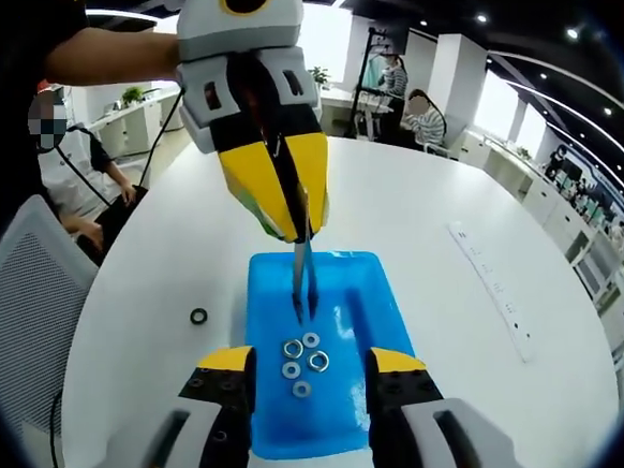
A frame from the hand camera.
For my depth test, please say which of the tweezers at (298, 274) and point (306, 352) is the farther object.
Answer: point (306, 352)
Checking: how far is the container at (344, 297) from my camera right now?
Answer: around 234 mm
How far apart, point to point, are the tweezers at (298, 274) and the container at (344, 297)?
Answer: around 137 mm
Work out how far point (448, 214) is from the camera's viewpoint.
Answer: around 416 mm
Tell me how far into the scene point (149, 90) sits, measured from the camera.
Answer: around 2611 mm
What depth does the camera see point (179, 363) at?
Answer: around 156 mm
